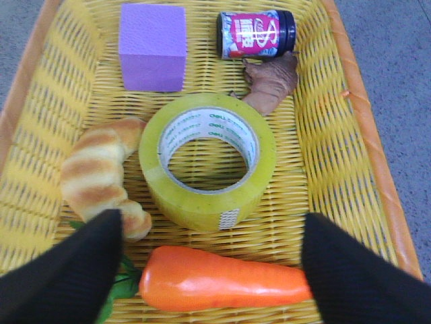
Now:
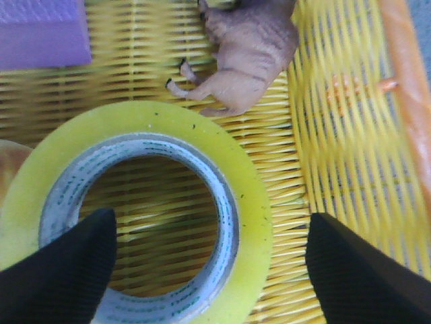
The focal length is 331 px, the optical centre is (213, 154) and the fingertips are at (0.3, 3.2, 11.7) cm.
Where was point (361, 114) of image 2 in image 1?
[333, 113]
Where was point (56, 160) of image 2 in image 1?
[167, 115]
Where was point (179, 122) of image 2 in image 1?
[229, 102]
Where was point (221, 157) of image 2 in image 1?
[250, 119]
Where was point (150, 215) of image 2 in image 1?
[207, 170]
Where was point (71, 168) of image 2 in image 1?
[174, 120]
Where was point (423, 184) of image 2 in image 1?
[365, 139]
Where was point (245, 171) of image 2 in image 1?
[263, 126]
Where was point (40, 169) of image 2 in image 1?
[159, 119]
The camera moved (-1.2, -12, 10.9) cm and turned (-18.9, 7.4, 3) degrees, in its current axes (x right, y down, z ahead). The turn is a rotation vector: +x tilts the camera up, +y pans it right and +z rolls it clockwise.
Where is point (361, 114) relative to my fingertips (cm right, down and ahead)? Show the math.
In image 1: (333, 113)
Lens distortion: small
Corrected for the turn = (333, 113) rotated by (18.9, -7.4, -3) degrees = (291, -9)
Disparity in y = -9 - 114 = -123 px
Pixels from centre = -9 - 154 = -163 px
Depth = (focal length * move down - pixels from centre * move ahead) / disparity = (331 * (-12) - (-163) * 10.9) / (-123) = (-3972 - (-1776.7)) / (-123) = -2195.3 / (-123) = 17.8 cm
Right of the camera = (x - centre x) * depth / focal length = (361 - 213) * 17.8 / 331 = 8.0 cm
Down from the camera = (y - centre y) * depth / focal length = (114 - 154) * 17.8 / 331 = -2.2 cm
Offset = (right, down, depth) - fingertips = (8.0, -2.2, 17.8) - (0.3, 3.2, 11.7) = (7.7, -5.4, 6.1) cm
If I closed now, would that point be between the fingertips? no
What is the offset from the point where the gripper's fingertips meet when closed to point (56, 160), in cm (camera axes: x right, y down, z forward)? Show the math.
In image 1: (167, 115)
Lens distortion: small
Corrected for the turn = (167, 115) rotated by (18.9, -7.4, -3) degrees = (109, -4)
Disparity in y = -4 - 160 = -164 px
Pixels from centre = -4 - 154 = -158 px
Depth = (focal length * move down - pixels from centre * move ahead) / disparity = (331 * (-12) - (-158) * 10.9) / (-164) = (-3972 - (-1722.2)) / (-164) = -2249.8 / (-164) = 13.7 cm
Right of the camera = (x - centre x) * depth / focal length = (56 - 213) * 13.7 / 331 = -6.5 cm
Down from the camera = (y - centre y) * depth / focal length = (160 - 154) * 13.7 / 331 = 0.2 cm
Offset = (right, down, depth) - fingertips = (-6.5, 0.2, 13.7) - (0.3, 3.2, 11.7) = (-6.8, -3.0, 2.0) cm
If I closed now, would that point be between the fingertips? no
